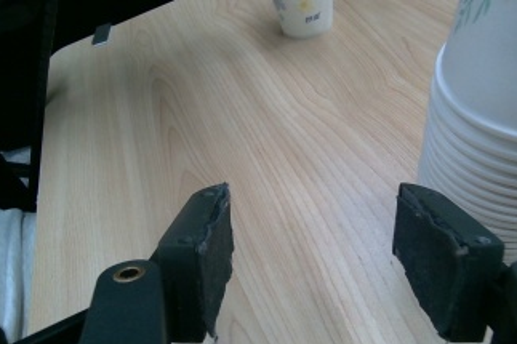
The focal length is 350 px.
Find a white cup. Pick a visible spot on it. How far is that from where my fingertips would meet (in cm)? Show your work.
Where the fingertips would meet: at (313, 212), depth ≈ 11.2 cm
White cup: at (301, 28), depth ≈ 34.0 cm
Forward = object depth − fingertip depth = 34.0 − 11.2 = 22.8 cm
Right of the fingertips ≈ 0.7 cm
Down from the fingertips ≈ -16.7 cm
Straight-line distance = √(forward² + right² + down²) = √(22.8² + 0.7² + (-16.7)²) = 28.3 cm
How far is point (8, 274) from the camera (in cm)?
26.5
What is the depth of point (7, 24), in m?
0.306
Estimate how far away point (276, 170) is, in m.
0.254
